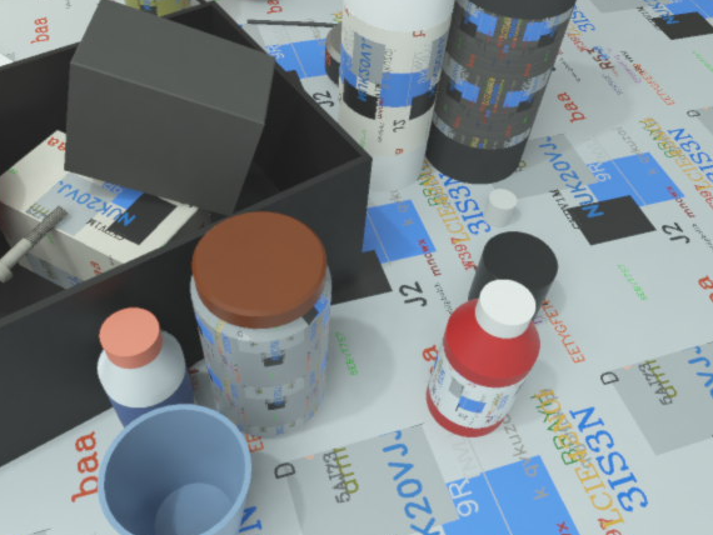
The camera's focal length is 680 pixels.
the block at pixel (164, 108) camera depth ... 37.8 cm
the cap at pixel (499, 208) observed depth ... 54.0 cm
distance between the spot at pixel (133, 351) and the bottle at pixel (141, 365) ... 1.2 cm
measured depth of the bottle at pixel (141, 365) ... 35.7 cm
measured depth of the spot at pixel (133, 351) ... 34.9 cm
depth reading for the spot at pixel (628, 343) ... 49.5 cm
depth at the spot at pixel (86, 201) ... 43.9 cm
